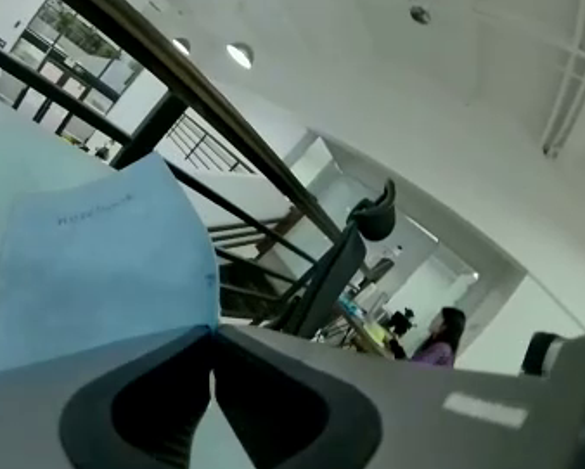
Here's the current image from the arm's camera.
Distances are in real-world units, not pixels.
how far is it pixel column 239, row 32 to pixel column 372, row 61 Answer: 10.8 feet.
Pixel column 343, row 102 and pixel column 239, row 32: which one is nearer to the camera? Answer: Pixel column 343, row 102.
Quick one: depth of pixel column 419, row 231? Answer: 16.1 feet.
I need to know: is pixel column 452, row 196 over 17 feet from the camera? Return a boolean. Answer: False
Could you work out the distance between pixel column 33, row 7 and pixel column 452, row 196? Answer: 30.2 feet.
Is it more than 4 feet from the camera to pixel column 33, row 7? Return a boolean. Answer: True
